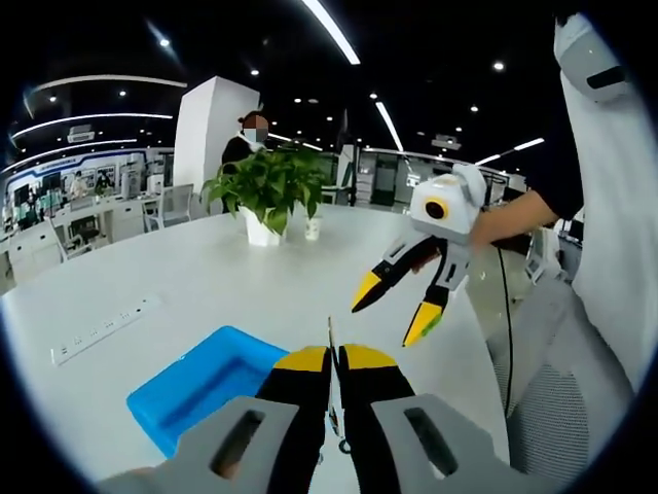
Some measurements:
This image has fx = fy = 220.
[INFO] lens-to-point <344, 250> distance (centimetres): 69
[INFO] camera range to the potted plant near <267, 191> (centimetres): 56
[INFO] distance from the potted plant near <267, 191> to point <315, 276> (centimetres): 26
